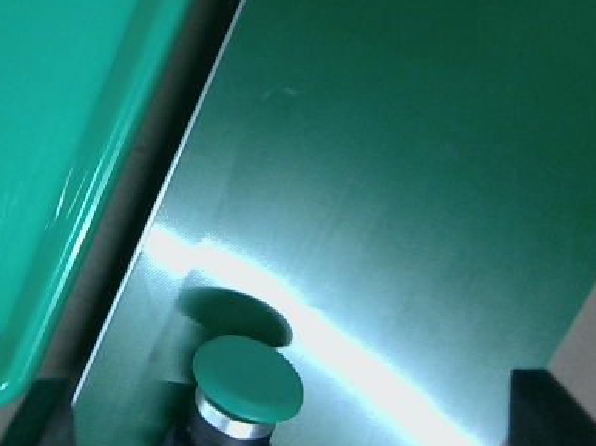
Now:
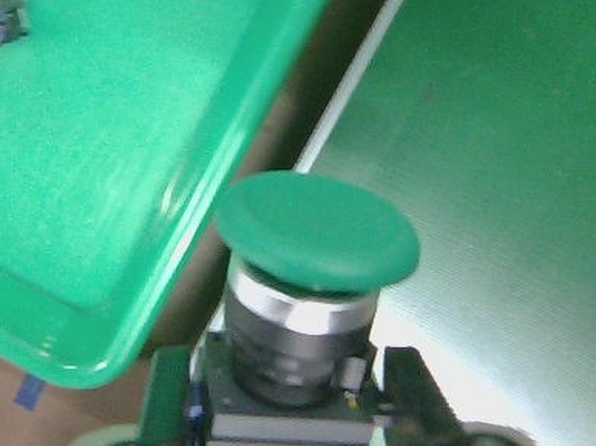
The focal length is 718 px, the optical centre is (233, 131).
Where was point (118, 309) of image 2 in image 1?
[17, 330]
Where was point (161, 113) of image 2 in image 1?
[41, 144]
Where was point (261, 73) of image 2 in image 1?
[127, 102]
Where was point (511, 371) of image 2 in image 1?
[362, 341]
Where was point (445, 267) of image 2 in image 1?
[297, 259]
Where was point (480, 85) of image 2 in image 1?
[308, 101]
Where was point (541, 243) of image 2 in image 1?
[373, 229]
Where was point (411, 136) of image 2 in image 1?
[255, 149]
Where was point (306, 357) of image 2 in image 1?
moved
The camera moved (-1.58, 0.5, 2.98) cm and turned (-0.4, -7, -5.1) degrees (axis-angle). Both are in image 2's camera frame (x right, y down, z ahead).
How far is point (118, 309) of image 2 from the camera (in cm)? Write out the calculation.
Match in image 1: (17, 330)
Lens distortion: small
Without the rotation = (17, 330) rotated by (0.4, 7, 5.1) degrees = (94, 303)
Shift in x = 94 - 118 = -24 px
Pixels from centre = 94 - 233 = -139 px
Depth = (focal length · move right - pixels from centre · move ahead) / shift = (718 · (-1.58) - (-139) · 2.98) / (-24) = (-1134.44 - (-414.22)) / (-24) = -720.22 / (-24) = 30.0 cm
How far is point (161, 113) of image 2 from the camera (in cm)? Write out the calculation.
Match in image 1: (41, 144)
Lens distortion: small
Without the rotation = (41, 144) rotated by (0.4, 7, 5.1) degrees = (132, 126)
Shift in x = 132 - 161 = -29 px
Pixels from centre = 132 - 233 = -101 px
Depth = (focal length · move right - pixels from centre · move ahead) / shift = (718 · (-1.58) - (-101) · 2.98) / (-29) = (-1134.44 - (-300.98)) / (-29) = -833.46 / (-29) = 28.7 cm
